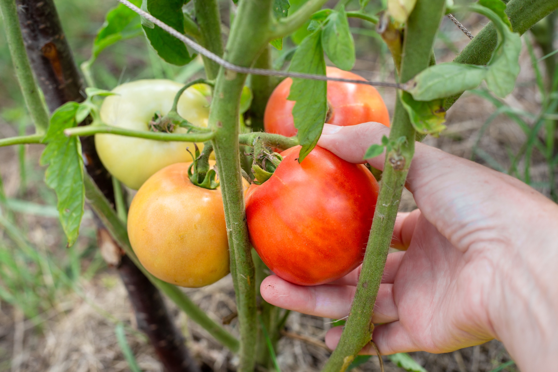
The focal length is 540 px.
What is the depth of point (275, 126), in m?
0.350
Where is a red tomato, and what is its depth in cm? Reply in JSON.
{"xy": [312, 216], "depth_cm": 27.8}
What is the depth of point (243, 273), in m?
0.309
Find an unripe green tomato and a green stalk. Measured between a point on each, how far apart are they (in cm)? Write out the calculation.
Unripe green tomato: pixel (138, 118), depth ≈ 35.5 cm
Green stalk: pixel (160, 284), depth ≈ 37.5 cm
Offset in the image plane ≈ 11.4 cm
Depth offset = 37.5 − 35.5 = 2.0 cm
Total distance = √(offset in the image plane² + depth offset²) = √(11.4² + 2.0²) = 11.6 cm
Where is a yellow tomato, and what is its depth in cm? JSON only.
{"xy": [179, 229], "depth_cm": 30.7}
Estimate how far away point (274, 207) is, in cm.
28.4
